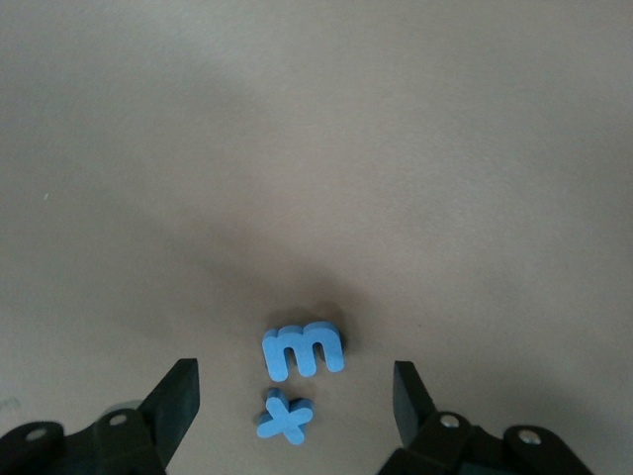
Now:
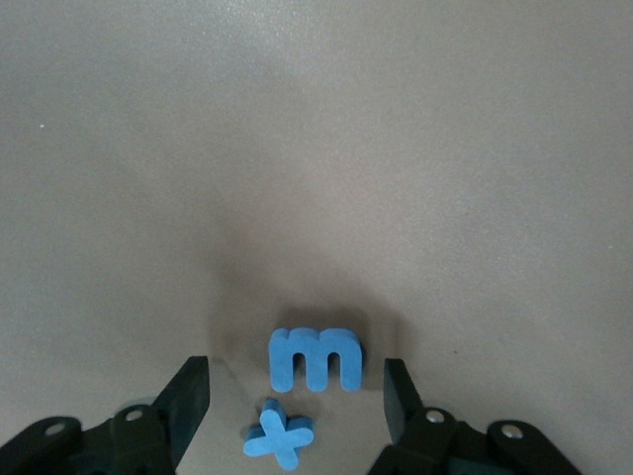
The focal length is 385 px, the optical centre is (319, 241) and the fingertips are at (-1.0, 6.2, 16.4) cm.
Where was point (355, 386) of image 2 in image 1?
[339, 366]
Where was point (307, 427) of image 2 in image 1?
[306, 407]
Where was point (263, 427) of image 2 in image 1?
[270, 412]
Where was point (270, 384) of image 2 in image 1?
[269, 376]
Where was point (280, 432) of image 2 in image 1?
[285, 415]
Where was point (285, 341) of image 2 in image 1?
[275, 340]
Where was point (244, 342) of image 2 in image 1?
[237, 337]
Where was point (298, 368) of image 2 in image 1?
[290, 359]
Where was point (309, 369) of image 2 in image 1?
[298, 359]
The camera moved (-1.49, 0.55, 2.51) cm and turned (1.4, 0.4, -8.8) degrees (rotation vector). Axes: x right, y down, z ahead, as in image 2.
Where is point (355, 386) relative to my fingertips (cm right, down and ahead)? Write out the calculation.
Same point in image 1: (339, 366)
Lens distortion: small
Without the rotation = (339, 366) rotated by (-1.4, -0.4, 8.8) degrees = (316, 378)
Disparity in x = 316 - 355 = -39 px
Pixels from centre = 316 - 319 = -3 px
Depth = (focal length · move right - pixels from centre · move ahead) / disparity = (385 · (-1.49) - (-3) · 2.51) / (-39) = (-573.65 - (-7.53)) / (-39) = -566.12 / (-39) = 14.5 cm
Right of the camera = (x - centre x) · depth / focal length = (355 - 319) · 14.5 / 385 = 1.4 cm
Down from the camera = (y - centre y) · depth / focal length = (386 - 241) · 14.5 / 385 = 5.5 cm
From the fingertips = (right, down, depth) - fingertips = (1.4, 5.5, 14.5) - (-1.0, 6.2, 16.4) = (2.4, -0.7, -1.9) cm
Between the fingers? maybe
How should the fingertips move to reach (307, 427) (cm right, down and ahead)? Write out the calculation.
Same point in image 1: (306, 407)
Lens distortion: small
Without the rotation = (306, 407) rotated by (-1.4, -0.4, 8.8) degrees = (277, 414)
Disparity in x = 277 - 307 = -30 px
Pixels from centre = 277 - 319 = -42 px
Depth = (focal length · move right - pixels from centre · move ahead) / disparity = (385 · (-1.49) - (-42) · 2.51) / (-30) = (-573.65 - (-105.42)) / (-30) = -468.23 / (-30) = 15.6 cm
Right of the camera = (x - centre x) · depth / focal length = (307 - 319) · 15.6 / 385 = -0.5 cm
Down from the camera = (y - centre y) · depth / focal length = (427 - 241) · 15.6 / 385 = 7.5 cm
From the fingertips = (right, down, depth) - fingertips = (-0.5, 7.5, 15.6) - (-1.0, 6.2, 16.4) = (0.5, 1.3, -0.8) cm
Between the fingers? maybe
